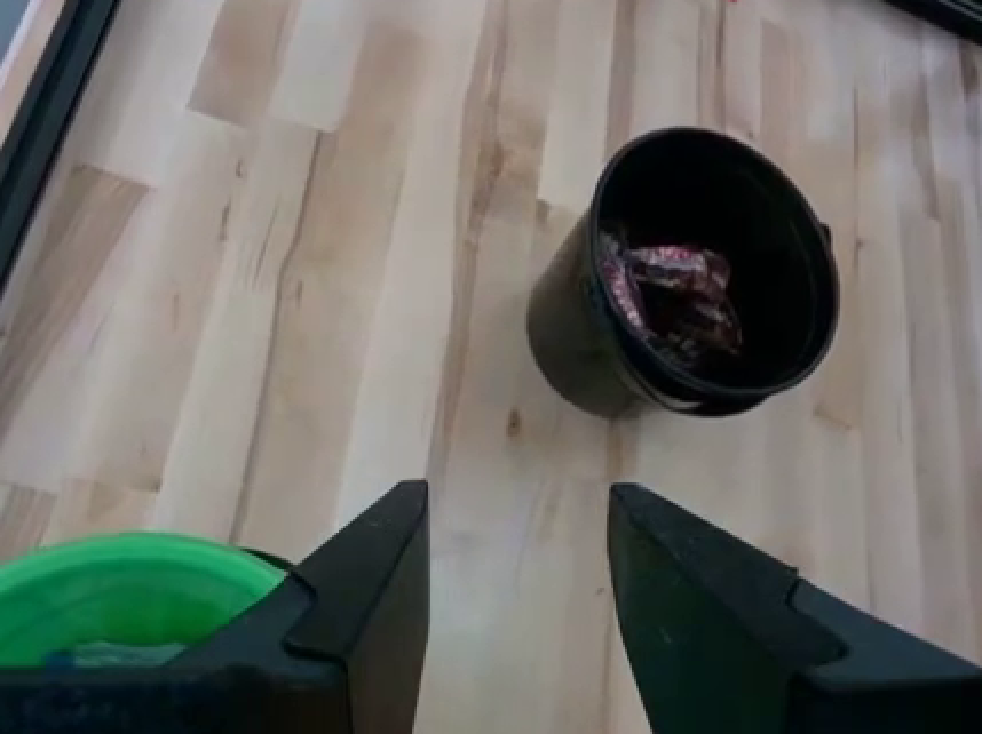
Operator: gripper-frame offset to the black bucket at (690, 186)?
Robot: 12.2 cm to the right; 1.8 cm up; 33.7 cm forward.
